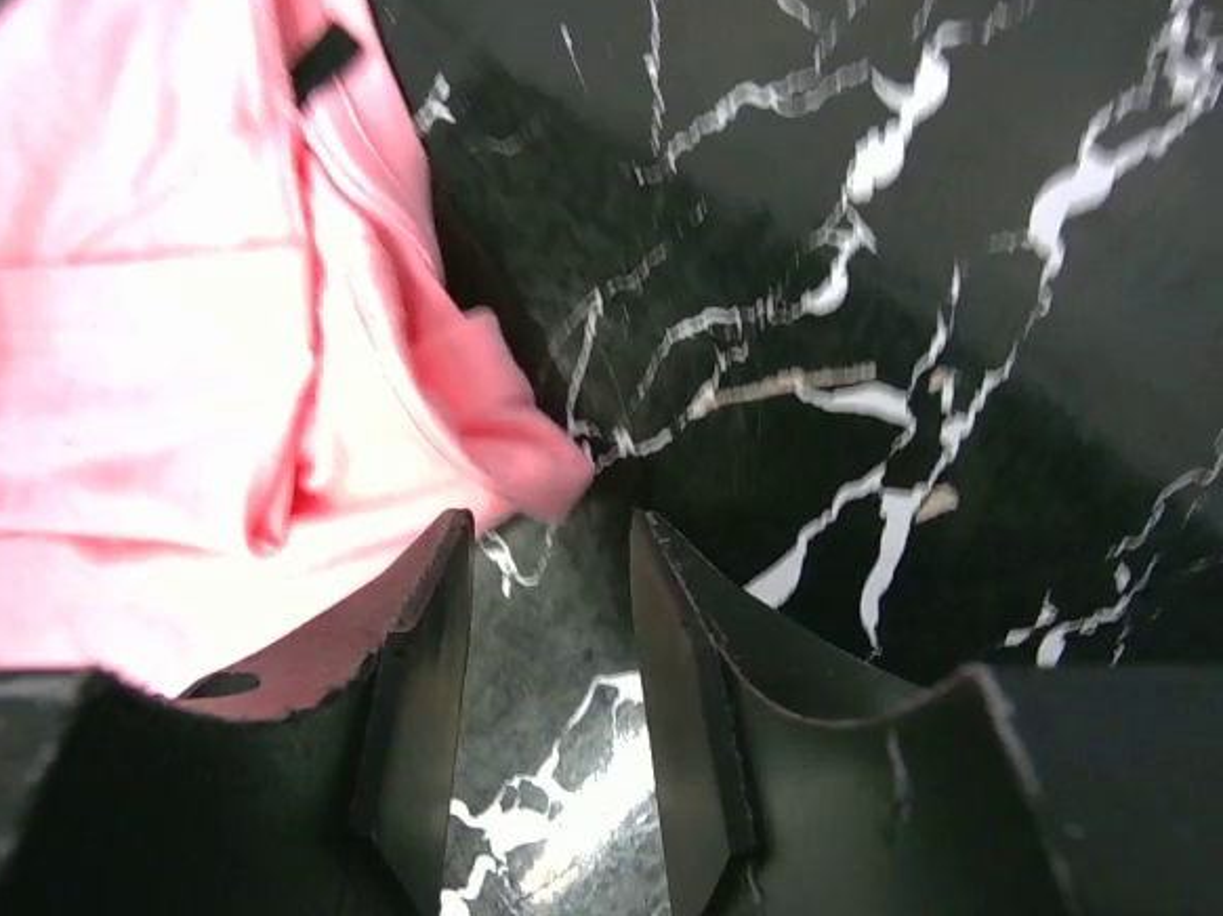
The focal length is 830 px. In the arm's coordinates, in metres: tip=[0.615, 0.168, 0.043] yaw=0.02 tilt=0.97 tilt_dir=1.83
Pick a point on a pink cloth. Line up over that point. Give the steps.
Pink cloth: pixel (188, 385)
Spot straight below the gripper: (597, 518)
Error right in the image ≈ -0.107 m
Error up in the image ≈ 0.033 m
Image right, in the arm's axes = (cos(yaw), sin(yaw)) = (cos(0.02), sin(0.02)) = (1.000, 0.020)
Image up, in the arm's axes = (-sin(yaw), cos(yaw)) = (-0.020, 1.000)
Move = error right × image right + error up × image up = -0.107 × (1.000, 0.020) + 0.033 × (-0.020, 1.000) = (-0.108, 0.031) m
Target = tip + move = (0.615, 0.168) + (-0.108, 0.031) = (0.507, 0.199) m
Distance to move = √((-0.108)² + 0.031²) = 0.112 m
Lined up to begin with (within 0.02 m)? 0.112 ≥ 0.02, so no
